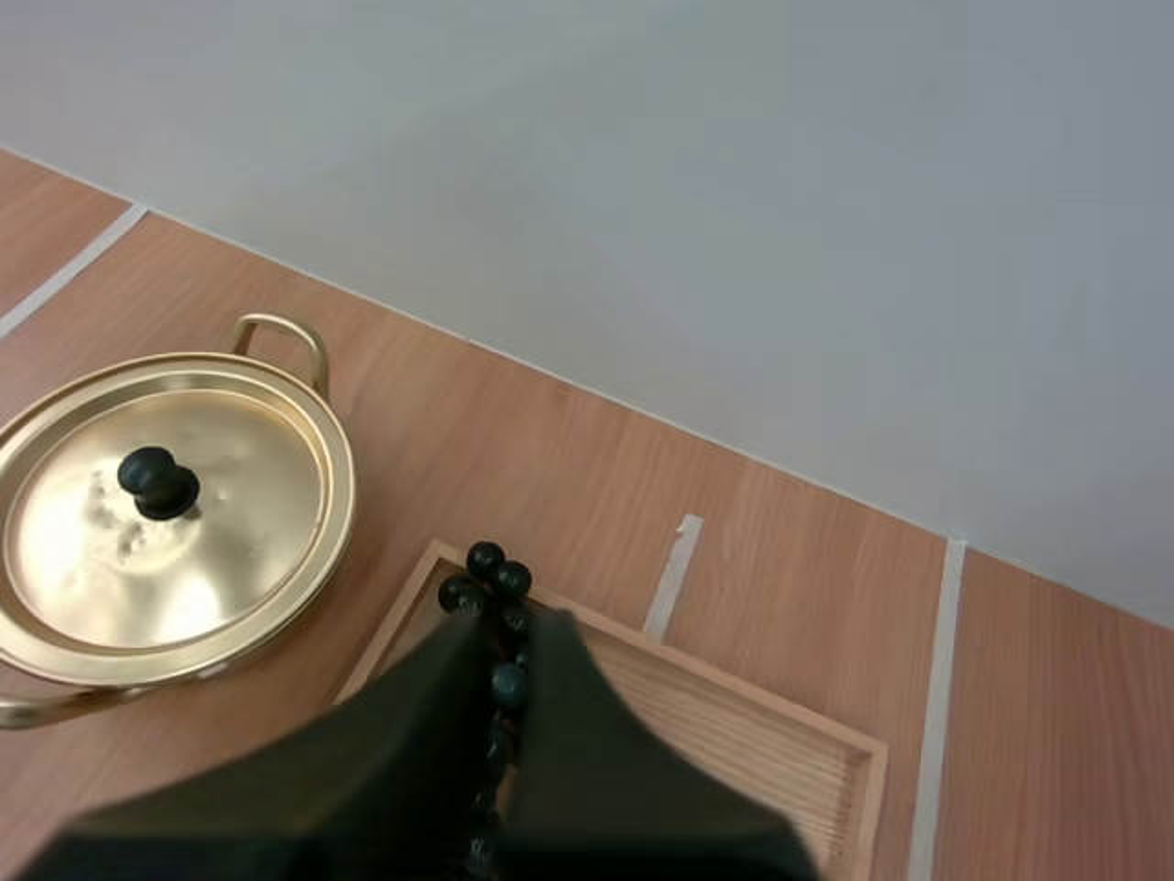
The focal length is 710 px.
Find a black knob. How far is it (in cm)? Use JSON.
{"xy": [160, 485], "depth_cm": 30.3}
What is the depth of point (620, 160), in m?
0.33
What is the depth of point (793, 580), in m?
0.43
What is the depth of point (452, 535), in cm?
41.5
